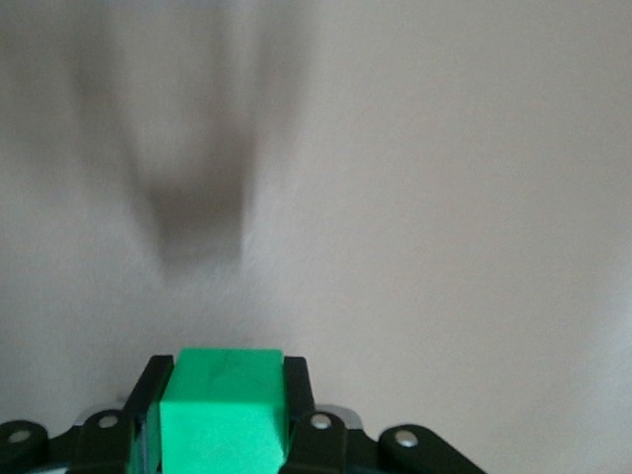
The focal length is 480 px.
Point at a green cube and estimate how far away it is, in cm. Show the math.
Pixel: (222, 407)
Edge pixels: (162, 429), (285, 429)
Apparent span = 285 − 162 = 123 px
Physical span ≈ 3.1 cm
Distance from the camera = focal length × physical span ÷ apparent span = 480 × 3.1 ÷ 123 = 12.1 cm
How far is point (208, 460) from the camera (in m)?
0.123
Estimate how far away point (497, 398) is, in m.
0.272
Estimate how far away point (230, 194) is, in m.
0.200
